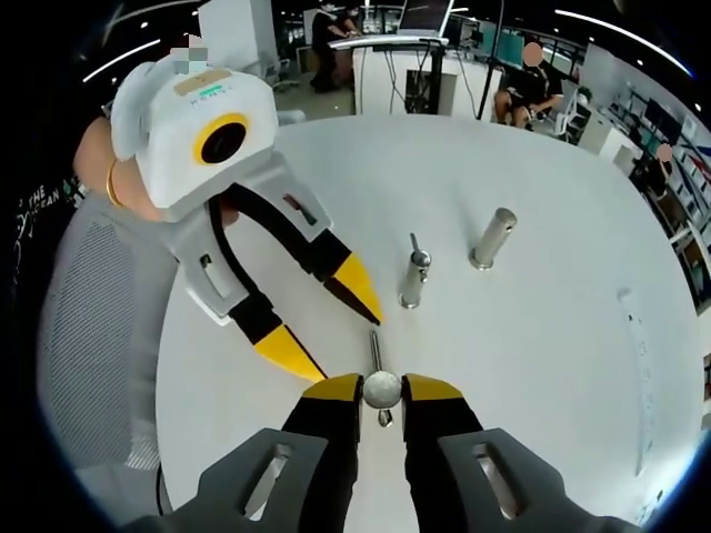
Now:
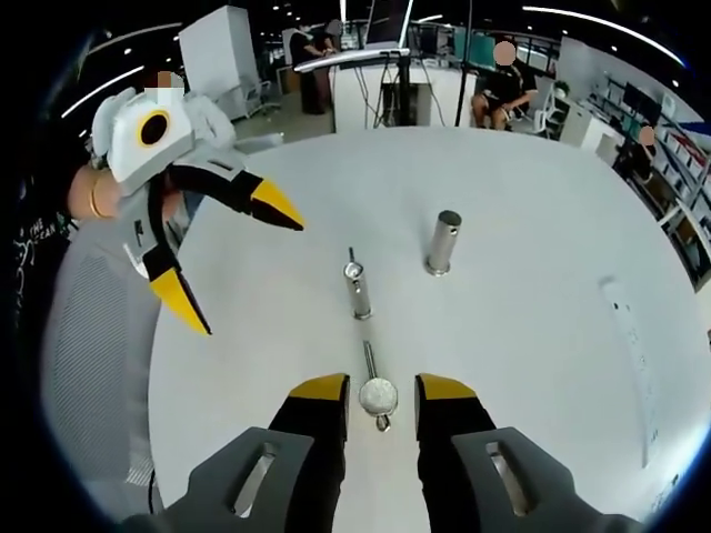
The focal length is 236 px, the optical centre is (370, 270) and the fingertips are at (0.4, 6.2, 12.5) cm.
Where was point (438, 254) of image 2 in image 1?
[485, 249]
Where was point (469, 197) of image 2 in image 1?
[501, 194]
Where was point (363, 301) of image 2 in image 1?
[418, 290]
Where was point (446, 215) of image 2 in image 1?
[501, 213]
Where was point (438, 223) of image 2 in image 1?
[493, 219]
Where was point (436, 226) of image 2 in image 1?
[491, 221]
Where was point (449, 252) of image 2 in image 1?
[496, 248]
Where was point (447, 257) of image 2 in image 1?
[493, 252]
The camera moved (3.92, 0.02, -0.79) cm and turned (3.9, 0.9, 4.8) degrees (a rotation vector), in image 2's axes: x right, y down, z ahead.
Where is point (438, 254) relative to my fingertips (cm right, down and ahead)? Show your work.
Match in image 1: (485, 249)
Lens distortion: too large to triangulate
Depth by eye ≈ 20.5 cm
Right of the camera ≈ 6.1 cm
Down from the camera ≈ -1.4 cm
From the fingertips = (right, down, depth) − fingertips = (6.1, -1.4, 20.5) − (0.4, 6.2, 12.5) = (5.7, -7.6, 8.0) cm
Between the fingers? no
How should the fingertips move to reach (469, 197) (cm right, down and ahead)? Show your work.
Match in image 1: (501, 194)
Lens distortion: too large to triangulate
Depth by eye ≈ 29.0 cm
Right of the camera ≈ 13.5 cm
Down from the camera ≈ -10.0 cm
From the fingertips = (right, down, depth) − fingertips = (13.5, -10.0, 29.0) − (0.4, 6.2, 12.5) = (13.1, -16.2, 16.5) cm
Between the fingers? no
